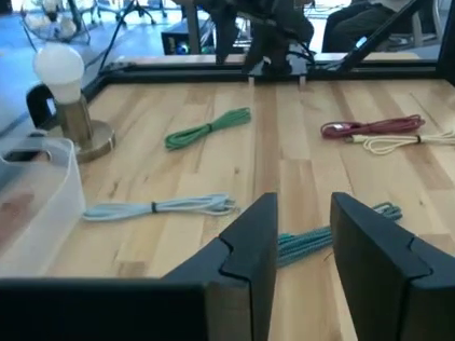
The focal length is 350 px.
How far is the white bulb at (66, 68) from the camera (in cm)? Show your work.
Physical size ≈ 5.6 cm
Endpoints: (46, 84), (81, 57)
Size in the image = √((81 − 46)² + (84 − 57)²) = 44 px
Distance from the camera = focal length × physical size / size in the image = 350 × 5.6 / 44 = 44.5 cm
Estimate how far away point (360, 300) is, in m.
0.080
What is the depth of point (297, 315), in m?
0.296
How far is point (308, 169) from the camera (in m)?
0.473
